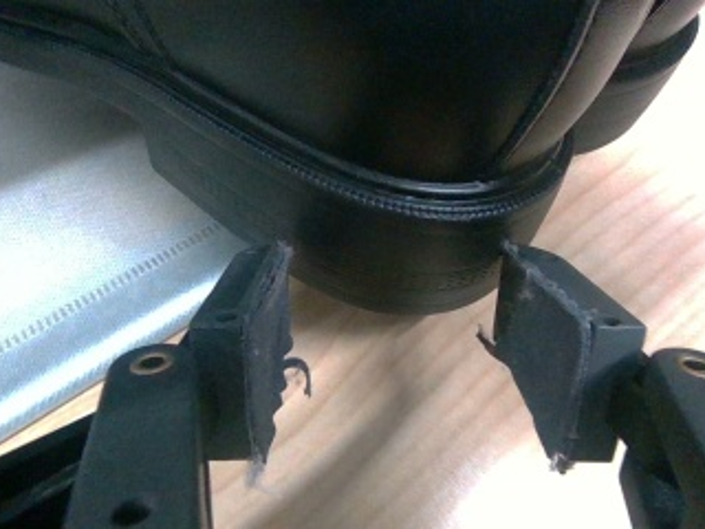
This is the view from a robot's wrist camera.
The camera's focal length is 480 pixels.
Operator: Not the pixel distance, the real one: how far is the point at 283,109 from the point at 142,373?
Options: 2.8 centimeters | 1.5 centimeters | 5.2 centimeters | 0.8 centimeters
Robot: 5.2 centimeters
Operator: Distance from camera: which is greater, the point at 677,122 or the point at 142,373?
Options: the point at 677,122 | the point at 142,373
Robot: the point at 677,122
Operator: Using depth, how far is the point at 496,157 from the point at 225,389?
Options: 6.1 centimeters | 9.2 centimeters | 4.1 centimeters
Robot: 6.1 centimeters
